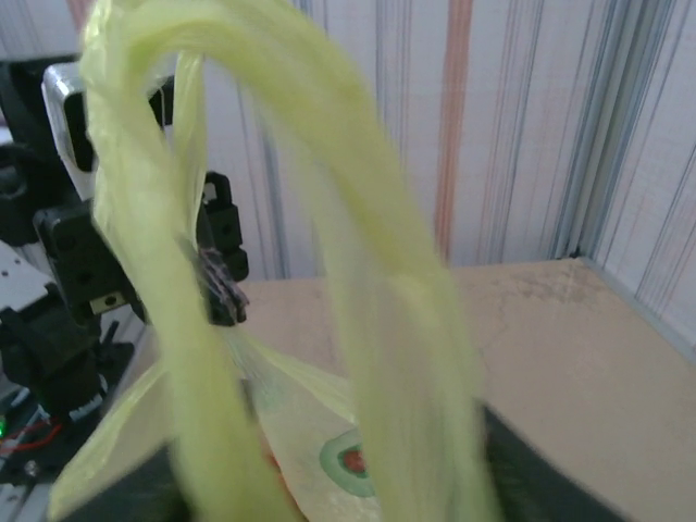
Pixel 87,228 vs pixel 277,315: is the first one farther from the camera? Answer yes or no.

No

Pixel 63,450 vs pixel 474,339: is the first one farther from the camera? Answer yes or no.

No

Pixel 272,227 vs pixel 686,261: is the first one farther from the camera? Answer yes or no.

Yes

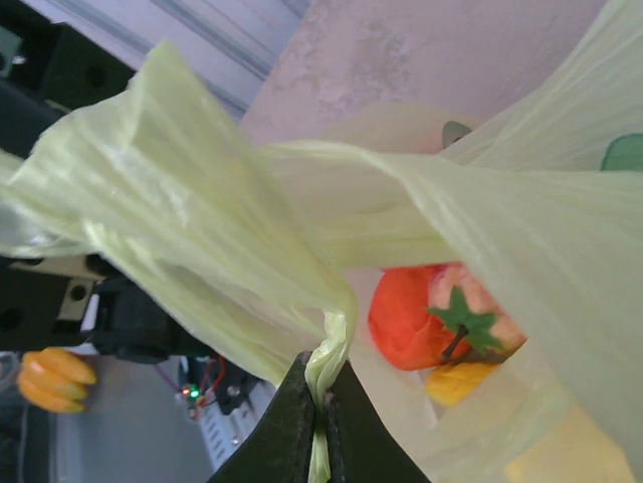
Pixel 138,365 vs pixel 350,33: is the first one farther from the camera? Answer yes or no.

Yes

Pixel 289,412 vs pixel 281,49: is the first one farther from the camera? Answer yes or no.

No

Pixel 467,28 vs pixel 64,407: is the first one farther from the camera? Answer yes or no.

No

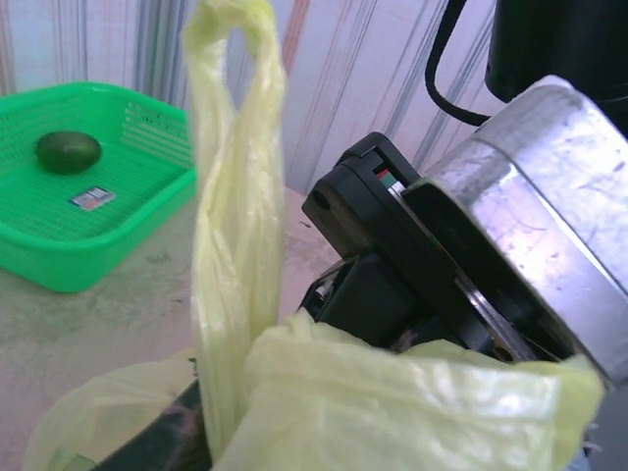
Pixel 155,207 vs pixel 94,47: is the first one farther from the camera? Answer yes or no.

No

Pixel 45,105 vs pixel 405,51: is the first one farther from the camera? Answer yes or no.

No

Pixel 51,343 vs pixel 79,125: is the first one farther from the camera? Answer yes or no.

No

